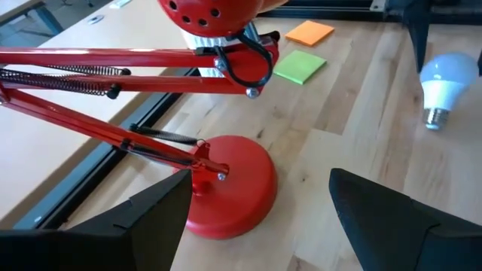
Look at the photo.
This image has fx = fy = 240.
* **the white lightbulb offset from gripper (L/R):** 24.2 centimeters right.
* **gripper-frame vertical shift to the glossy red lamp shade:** 7.1 centimeters up.
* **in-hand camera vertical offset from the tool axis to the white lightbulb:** 2.7 centimeters up.
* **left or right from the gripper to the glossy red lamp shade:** Left.
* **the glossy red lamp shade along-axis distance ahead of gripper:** 5.3 centimeters.
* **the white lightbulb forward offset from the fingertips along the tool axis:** 20.8 centimeters.
